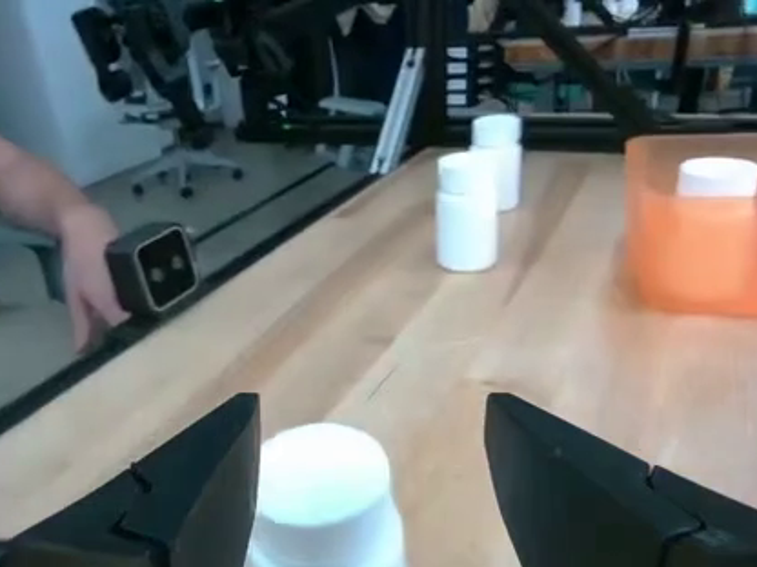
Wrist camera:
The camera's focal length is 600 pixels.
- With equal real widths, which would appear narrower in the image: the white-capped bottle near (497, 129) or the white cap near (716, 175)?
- the white-capped bottle
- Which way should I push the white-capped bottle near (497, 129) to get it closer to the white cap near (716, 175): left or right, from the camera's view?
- right
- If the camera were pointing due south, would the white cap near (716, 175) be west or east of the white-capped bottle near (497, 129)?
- west
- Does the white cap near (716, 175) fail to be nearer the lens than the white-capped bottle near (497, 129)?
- no
